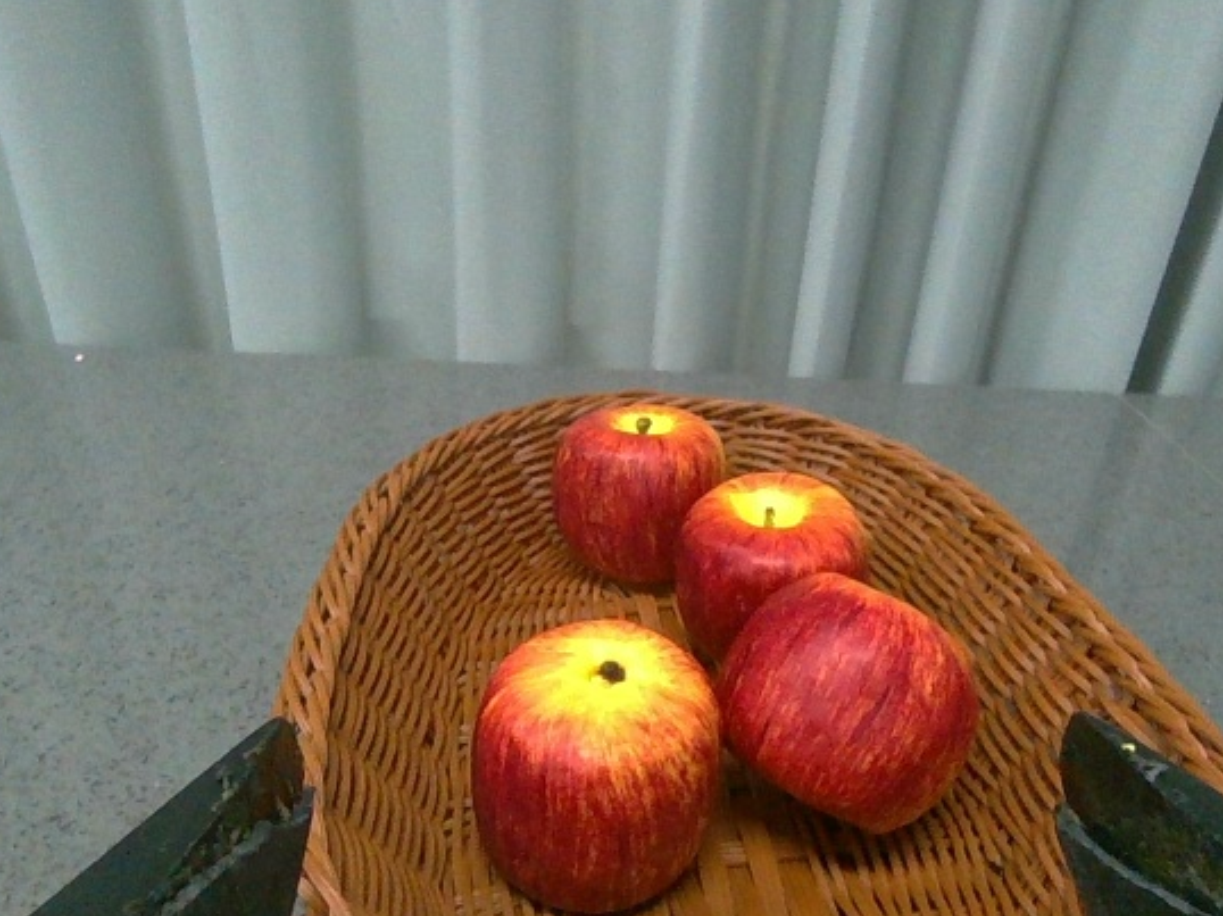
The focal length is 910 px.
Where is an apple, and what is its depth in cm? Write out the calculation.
Position in the image: (596, 735)
Edge pixels: (595, 621), (595, 912)
Size in pixels = 912 - 621 = 291 px
Physical size ~ 7.5 cm
Distance = focal length * physical size / size in pixels = 910 * 7.5 / 291 = 23.5 cm
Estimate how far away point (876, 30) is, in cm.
54.6
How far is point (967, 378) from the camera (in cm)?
66.4
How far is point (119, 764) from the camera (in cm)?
29.9
